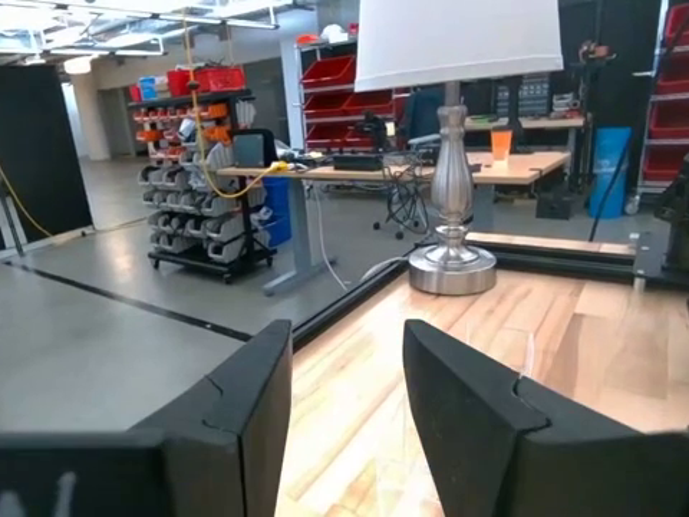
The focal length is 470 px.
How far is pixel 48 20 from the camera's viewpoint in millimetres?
4403

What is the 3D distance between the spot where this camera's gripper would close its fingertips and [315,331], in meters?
0.456

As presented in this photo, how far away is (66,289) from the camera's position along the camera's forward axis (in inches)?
127.30

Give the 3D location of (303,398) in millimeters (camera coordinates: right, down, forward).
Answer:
(-40, 133, 438)

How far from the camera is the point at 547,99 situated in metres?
3.458

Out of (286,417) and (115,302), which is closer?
(286,417)

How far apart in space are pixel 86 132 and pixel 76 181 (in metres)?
0.798

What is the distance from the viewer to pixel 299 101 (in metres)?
4.948

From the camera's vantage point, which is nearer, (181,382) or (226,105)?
(181,382)

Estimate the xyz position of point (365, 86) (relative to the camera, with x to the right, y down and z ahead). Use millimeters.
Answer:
(24, -207, 567)

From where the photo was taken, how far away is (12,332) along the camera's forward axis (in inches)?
101.85

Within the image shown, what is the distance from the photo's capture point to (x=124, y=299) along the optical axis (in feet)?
9.779

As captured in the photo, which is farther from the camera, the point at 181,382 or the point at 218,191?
the point at 218,191

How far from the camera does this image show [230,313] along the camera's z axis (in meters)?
2.671

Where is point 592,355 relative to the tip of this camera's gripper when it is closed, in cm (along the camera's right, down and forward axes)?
(24.6, 7.7, 37.4)

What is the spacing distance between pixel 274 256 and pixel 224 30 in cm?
290.9

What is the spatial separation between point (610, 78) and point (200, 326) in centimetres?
342.5

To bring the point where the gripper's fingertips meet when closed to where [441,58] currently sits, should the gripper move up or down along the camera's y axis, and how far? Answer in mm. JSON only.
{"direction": "up", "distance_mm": 240}

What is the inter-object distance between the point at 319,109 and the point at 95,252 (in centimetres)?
257.8

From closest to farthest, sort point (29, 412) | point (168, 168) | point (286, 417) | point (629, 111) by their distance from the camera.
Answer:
point (286, 417), point (29, 412), point (168, 168), point (629, 111)

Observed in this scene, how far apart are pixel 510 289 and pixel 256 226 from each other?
2.820 meters

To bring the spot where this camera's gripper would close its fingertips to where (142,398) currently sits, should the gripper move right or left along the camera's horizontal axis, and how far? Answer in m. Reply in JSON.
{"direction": "left", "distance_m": 0.856}

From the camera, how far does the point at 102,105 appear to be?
5037 mm

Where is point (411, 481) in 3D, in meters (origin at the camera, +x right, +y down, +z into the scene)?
(0.047, 0.160, 0.336)

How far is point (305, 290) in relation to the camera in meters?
2.943

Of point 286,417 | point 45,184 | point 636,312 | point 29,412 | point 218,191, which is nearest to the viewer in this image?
point 286,417

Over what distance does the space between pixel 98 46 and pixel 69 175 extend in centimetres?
144.0
